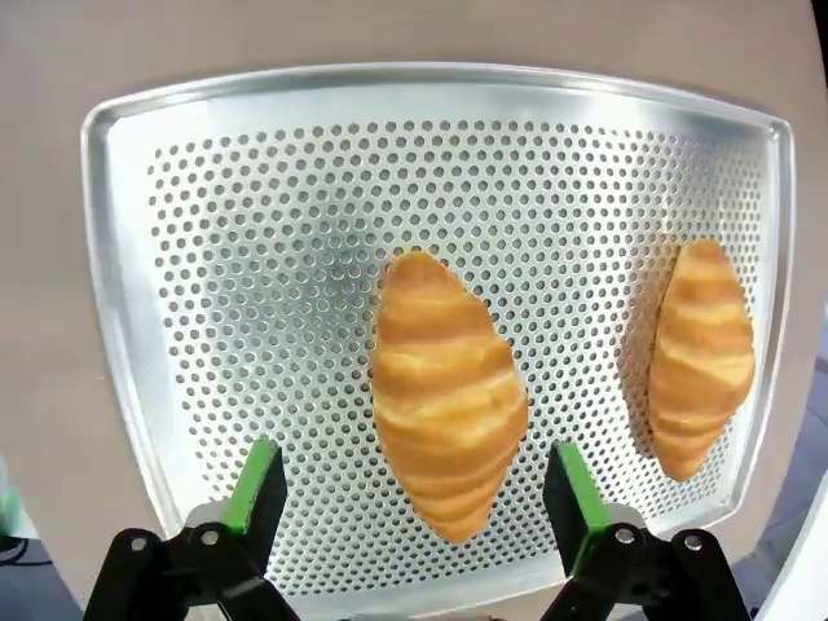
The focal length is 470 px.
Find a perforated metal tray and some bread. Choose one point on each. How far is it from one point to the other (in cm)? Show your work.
Perforated metal tray: pixel (254, 199), depth ≈ 18.9 cm
Bread: pixel (449, 393), depth ≈ 18.1 cm
Difference across the image ≈ 11.6 cm
Depth difference = 18.9 - 18.1 = 0.8 cm
Straight-line distance = √(difference across the image² + depth difference²) = √(11.6² + 0.8²) = 11.6 cm
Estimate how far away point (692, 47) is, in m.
0.21
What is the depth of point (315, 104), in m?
0.18
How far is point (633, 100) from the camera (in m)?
0.21
